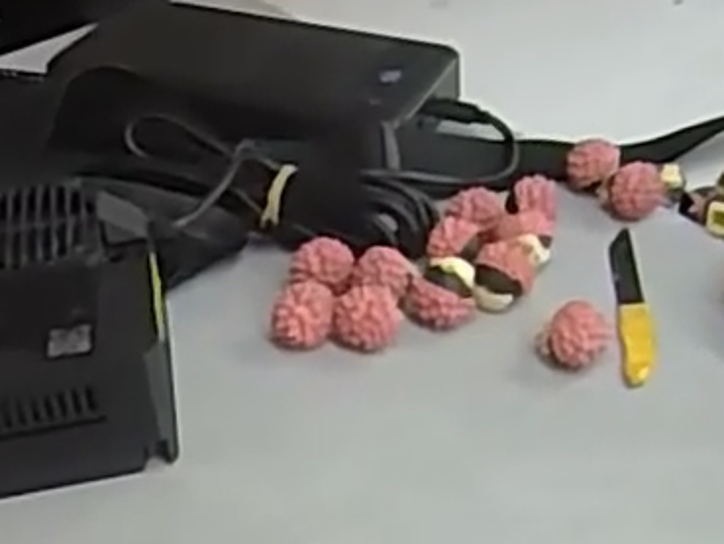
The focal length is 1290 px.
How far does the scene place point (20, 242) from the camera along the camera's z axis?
0.366 metres

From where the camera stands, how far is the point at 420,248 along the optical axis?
17.06 inches

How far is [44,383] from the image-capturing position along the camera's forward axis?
34.8cm

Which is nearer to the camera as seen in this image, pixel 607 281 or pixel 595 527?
pixel 595 527

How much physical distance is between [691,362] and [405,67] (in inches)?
7.03

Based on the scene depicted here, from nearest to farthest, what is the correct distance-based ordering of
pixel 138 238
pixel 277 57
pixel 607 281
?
pixel 138 238 < pixel 607 281 < pixel 277 57

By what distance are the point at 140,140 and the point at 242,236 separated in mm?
50

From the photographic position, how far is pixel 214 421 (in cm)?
39.2

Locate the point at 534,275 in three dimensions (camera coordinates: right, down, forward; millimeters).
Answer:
(58, 1, 432)

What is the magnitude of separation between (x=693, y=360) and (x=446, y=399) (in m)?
0.079

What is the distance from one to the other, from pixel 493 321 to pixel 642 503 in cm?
8.8

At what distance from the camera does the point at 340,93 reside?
498mm

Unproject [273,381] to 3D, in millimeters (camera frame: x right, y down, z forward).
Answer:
(-27, 34, 405)

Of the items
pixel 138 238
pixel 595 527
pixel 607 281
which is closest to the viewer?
pixel 595 527

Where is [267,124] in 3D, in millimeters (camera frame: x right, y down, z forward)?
(-35, -55, 480)

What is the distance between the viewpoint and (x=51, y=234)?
1.212 ft

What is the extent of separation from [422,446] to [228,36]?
0.237 m

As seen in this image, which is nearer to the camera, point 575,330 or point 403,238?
point 575,330

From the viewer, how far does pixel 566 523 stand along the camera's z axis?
0.347 m

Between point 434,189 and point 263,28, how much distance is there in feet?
0.443

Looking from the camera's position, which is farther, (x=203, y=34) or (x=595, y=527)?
(x=203, y=34)

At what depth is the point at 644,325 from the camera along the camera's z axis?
0.406m

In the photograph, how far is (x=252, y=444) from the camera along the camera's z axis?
38.2 cm
